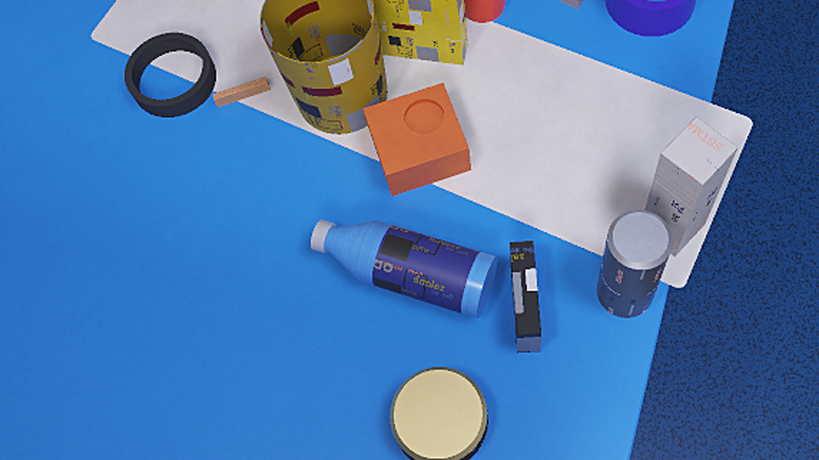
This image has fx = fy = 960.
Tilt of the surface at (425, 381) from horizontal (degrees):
1
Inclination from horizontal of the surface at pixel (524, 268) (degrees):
0
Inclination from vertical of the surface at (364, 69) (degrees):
2
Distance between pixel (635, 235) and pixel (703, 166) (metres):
0.078
